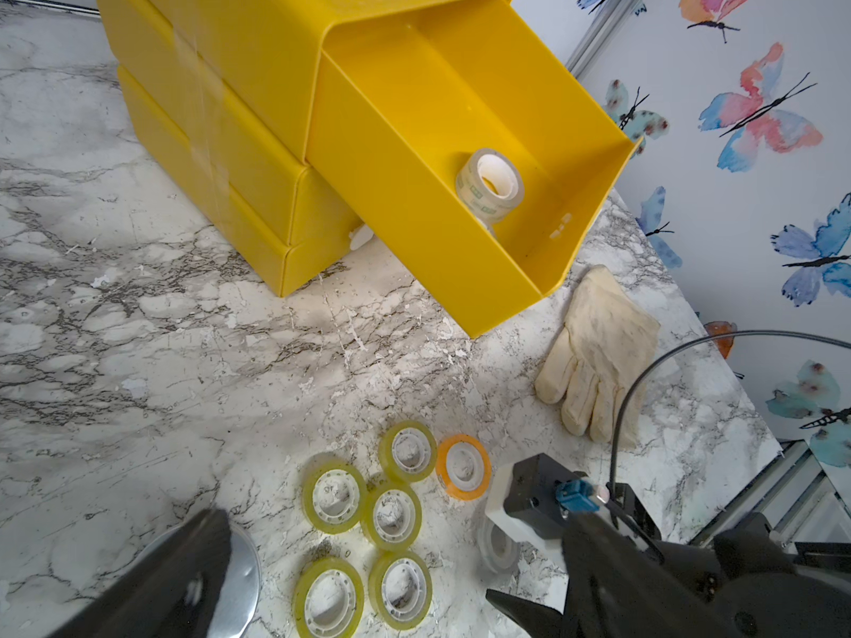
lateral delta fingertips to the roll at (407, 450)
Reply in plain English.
Roughly 1.0 centimetres to the right for the roll at (407, 450).

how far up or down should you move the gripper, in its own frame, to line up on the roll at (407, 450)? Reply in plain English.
The TCP, moving up or down in the gripper's own frame to center on the roll at (407, 450), needs to go 14.7 centimetres down.

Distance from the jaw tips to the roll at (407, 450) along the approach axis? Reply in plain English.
Something like 17.4 centimetres.

